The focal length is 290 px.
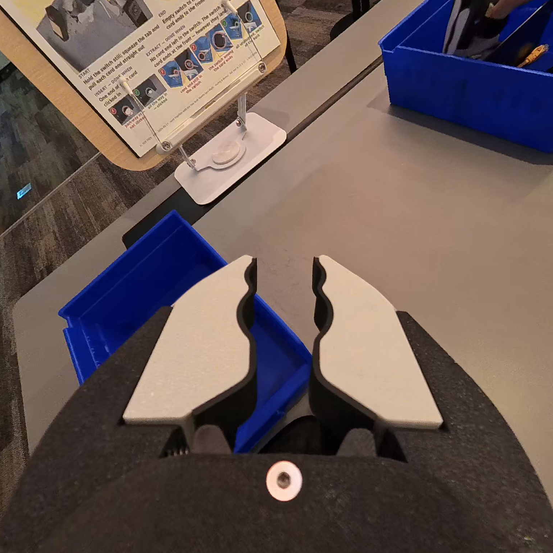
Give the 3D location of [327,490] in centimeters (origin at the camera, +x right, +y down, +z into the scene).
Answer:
(0.9, 3.5, 4.8)

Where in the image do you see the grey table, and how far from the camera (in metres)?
[410, 230], 0.392 metres

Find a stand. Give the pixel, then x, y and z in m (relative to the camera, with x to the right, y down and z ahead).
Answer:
[230, 156], at (-0.092, -0.243, 0.591)

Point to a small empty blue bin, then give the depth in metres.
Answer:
(121,302), 0.452 metres

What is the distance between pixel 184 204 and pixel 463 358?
0.534 m

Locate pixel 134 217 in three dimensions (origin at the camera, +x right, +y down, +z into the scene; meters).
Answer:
(-0.299, -0.125, 0.629)

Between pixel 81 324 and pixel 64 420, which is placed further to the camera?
pixel 81 324

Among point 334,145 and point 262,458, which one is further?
point 334,145

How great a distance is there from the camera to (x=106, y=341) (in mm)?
427

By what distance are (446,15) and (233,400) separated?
2.253ft

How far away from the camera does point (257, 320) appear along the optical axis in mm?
412

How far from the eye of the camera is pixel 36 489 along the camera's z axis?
0.053 meters

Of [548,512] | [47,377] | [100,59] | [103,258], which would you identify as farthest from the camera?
[103,258]

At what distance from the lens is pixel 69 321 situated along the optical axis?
0.409m

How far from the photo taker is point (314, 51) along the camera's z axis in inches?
80.07

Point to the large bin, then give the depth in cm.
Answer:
[466,95], 39.1 cm

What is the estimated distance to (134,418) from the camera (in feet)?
0.209

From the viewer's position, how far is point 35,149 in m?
3.120

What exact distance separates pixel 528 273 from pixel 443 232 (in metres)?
0.102

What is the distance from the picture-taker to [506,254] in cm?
33.5

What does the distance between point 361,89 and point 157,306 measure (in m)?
0.556
